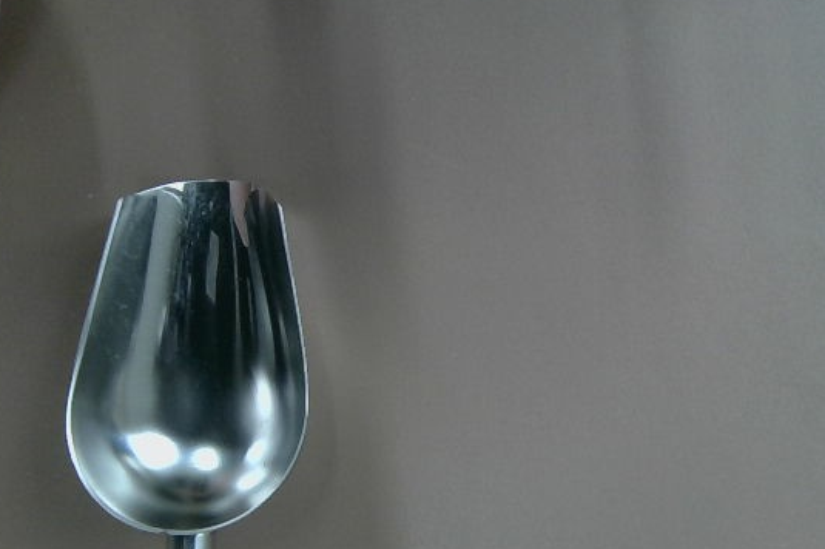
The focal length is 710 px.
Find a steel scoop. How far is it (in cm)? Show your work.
Location: (187, 404)
Edge pixels: (66, 416), (293, 461)
Apparent span = √((293 - 66)² + (461 - 416)²) = 231 px
Real span ≈ 9.5 cm
Distance from the camera = focal length · real span / apparent span = 710 · 9.5 / 231 = 29.2 cm
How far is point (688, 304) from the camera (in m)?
0.331
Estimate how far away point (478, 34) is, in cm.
32.1
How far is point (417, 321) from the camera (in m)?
0.331
